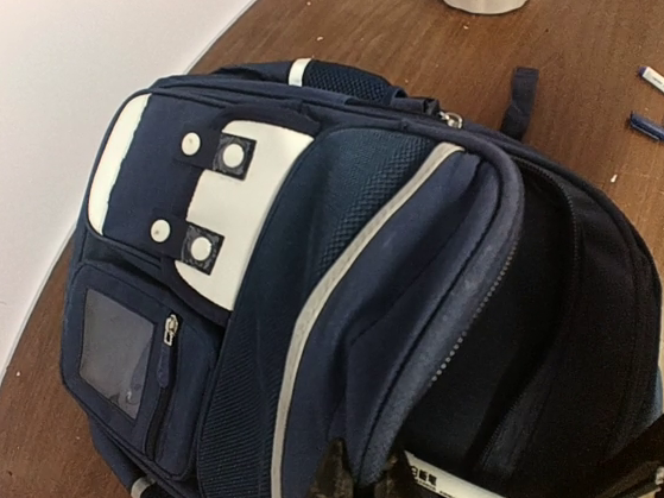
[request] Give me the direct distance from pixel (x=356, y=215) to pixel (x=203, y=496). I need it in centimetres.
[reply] About 17.7 centimetres.
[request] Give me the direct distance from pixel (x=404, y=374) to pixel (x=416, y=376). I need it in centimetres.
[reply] About 0.3 centimetres.
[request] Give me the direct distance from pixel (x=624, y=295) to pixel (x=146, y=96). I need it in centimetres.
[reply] About 33.1 centimetres.
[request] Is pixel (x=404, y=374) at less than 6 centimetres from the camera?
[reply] Nope
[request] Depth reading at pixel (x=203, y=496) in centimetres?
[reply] The depth is 18.8 centimetres.
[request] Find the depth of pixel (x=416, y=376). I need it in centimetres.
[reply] The depth is 8.1 centimetres.
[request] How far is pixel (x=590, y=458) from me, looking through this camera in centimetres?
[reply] It's about 11.7 centimetres away.
